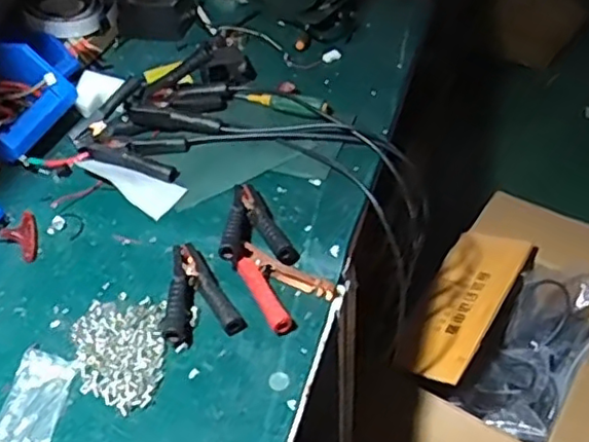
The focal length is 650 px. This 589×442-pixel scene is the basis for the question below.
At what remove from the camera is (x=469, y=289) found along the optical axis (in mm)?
1307

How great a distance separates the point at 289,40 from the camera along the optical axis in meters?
1.169

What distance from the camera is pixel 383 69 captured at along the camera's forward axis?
1050mm

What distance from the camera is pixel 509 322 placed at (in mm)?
1352

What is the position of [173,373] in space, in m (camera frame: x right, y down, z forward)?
(-0.130, 0.164, 0.688)

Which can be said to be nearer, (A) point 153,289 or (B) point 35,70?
(A) point 153,289

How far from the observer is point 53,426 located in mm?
646

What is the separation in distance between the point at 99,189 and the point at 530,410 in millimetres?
857

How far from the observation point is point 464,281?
1.326 metres

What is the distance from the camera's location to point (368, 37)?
117.7 cm

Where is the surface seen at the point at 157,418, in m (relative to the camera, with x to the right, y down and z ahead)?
(-0.139, 0.201, 0.649)

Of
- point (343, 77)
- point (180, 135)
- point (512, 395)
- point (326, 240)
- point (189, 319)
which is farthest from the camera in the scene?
point (512, 395)

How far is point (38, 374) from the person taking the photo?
67.2 centimetres

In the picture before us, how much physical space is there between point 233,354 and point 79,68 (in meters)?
0.641

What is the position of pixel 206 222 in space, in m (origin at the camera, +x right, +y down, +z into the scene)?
(-0.115, 0.002, 0.833)

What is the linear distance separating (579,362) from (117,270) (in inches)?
34.31

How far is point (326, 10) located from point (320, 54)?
0.449ft

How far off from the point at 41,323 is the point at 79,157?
0.281m

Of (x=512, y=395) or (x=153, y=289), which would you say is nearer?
(x=153, y=289)

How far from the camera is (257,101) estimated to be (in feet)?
3.316

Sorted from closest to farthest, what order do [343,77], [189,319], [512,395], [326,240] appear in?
[189,319], [326,240], [343,77], [512,395]

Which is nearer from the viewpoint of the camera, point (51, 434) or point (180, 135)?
point (51, 434)

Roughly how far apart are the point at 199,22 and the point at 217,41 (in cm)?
9.7
